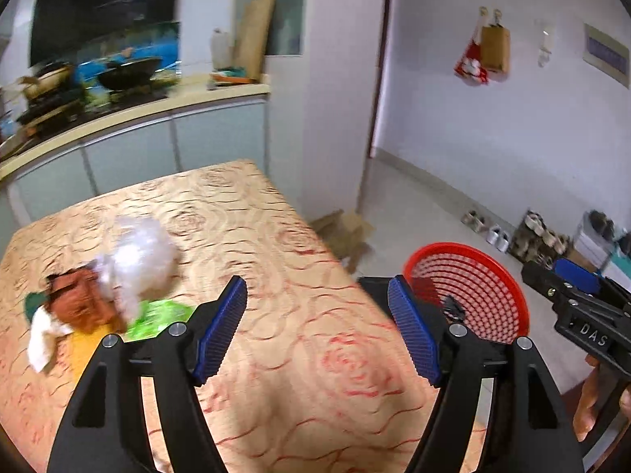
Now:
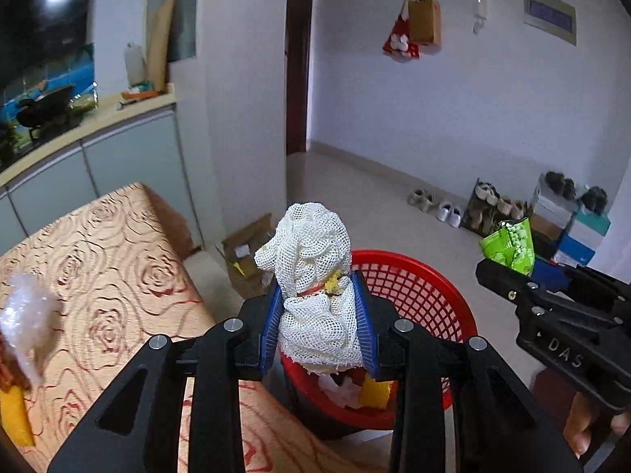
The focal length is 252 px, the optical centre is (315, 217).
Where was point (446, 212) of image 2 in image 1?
[496, 235]
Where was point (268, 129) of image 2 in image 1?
[354, 132]
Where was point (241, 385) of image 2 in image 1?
[382, 325]
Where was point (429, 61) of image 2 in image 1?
[497, 87]
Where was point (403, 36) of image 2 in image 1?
[475, 60]
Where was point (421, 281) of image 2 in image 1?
[491, 273]
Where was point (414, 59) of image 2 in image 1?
[484, 84]
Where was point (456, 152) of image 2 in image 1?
[512, 179]
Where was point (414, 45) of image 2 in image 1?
[484, 70]
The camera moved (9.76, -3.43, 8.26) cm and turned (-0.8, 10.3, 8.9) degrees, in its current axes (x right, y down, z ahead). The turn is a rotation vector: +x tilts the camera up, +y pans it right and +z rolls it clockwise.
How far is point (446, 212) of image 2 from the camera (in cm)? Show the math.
Same point in image 1: (496, 235)
Lens distortion: too large to triangulate
Depth ≈ 147.8 cm
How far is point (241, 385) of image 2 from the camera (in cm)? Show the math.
Same point in image 1: (382, 325)
Lens distortion: too large to triangulate
Depth ≈ 15.7 cm
